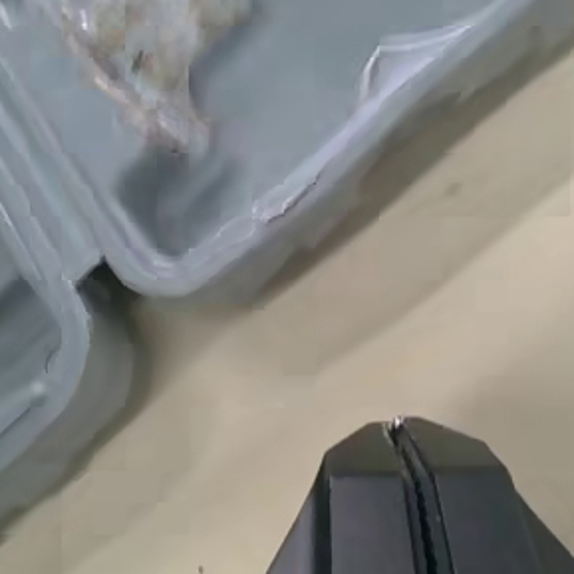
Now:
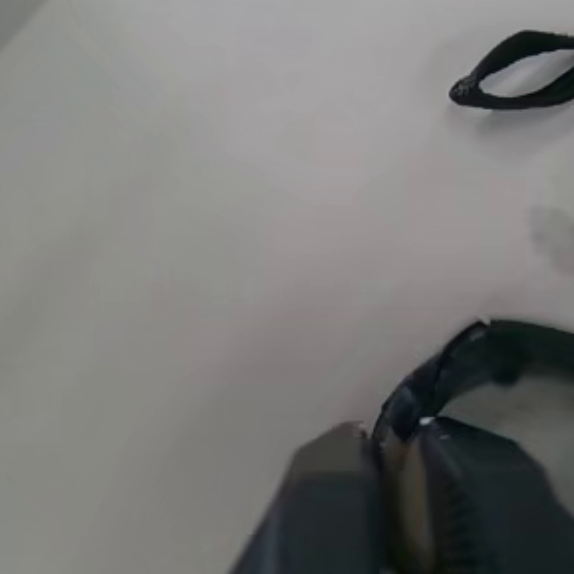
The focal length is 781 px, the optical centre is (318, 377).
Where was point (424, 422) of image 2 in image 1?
on the gripper
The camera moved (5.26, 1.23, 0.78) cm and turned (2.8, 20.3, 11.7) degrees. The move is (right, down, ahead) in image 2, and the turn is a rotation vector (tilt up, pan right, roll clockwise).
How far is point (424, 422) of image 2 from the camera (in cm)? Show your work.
Match in image 1: it moves with the camera, so can't triangulate
Depth ≈ 9.8 cm
